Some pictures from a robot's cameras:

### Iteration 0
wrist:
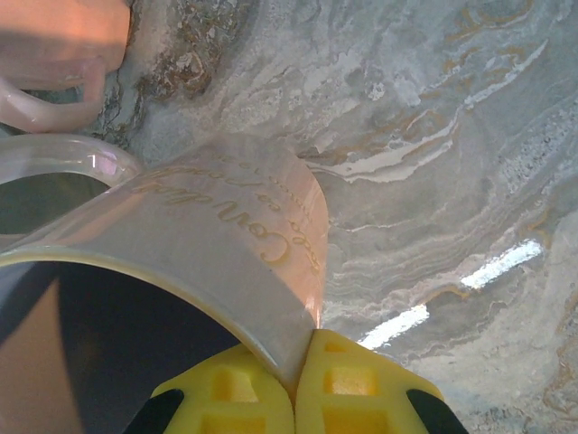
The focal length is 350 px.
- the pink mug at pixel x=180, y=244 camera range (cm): 7.6
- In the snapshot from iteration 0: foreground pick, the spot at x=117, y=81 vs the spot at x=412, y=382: spot at x=412, y=382
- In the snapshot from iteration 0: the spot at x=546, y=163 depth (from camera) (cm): 17.0

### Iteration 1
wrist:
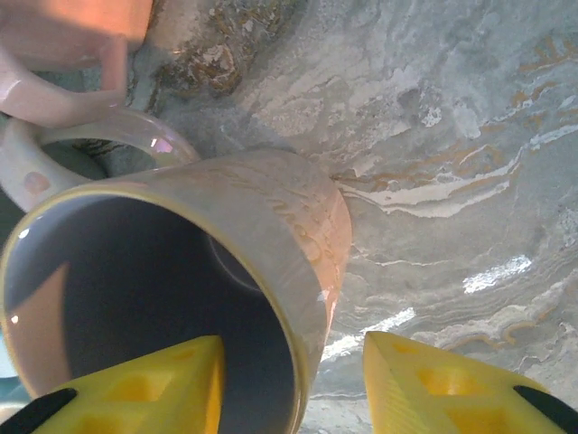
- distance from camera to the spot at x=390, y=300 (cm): 18.9

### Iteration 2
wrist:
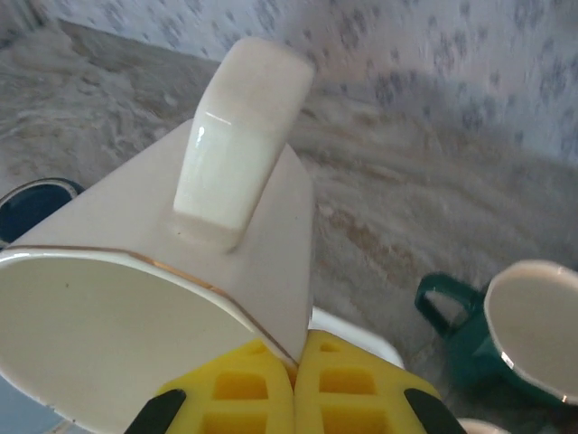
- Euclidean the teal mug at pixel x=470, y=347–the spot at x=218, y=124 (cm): 24.6
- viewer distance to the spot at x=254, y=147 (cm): 6.2
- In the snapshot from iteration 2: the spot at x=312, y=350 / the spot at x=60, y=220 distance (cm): 6.2
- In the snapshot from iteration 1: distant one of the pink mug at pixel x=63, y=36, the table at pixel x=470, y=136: table
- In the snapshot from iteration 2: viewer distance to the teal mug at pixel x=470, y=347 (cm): 23.8
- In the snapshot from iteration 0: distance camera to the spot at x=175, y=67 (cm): 20.8
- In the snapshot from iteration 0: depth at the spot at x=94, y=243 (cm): 6.9
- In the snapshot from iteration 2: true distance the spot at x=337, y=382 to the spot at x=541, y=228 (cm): 40.5
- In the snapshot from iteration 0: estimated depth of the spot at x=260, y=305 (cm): 7.6
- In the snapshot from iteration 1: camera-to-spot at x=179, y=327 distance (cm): 15.0
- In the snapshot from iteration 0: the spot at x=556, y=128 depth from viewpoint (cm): 16.6
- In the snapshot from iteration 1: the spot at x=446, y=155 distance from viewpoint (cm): 16.4
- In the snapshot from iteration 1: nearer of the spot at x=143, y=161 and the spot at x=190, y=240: spot at x=190, y=240
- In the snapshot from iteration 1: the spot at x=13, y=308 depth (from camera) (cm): 9.5
